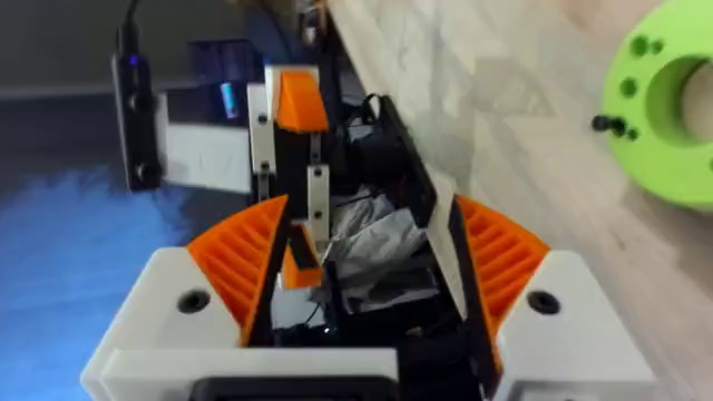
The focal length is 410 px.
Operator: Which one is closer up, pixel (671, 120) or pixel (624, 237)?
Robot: pixel (671, 120)
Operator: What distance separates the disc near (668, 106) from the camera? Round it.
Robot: 18 centimeters
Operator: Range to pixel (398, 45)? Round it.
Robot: 51 centimeters
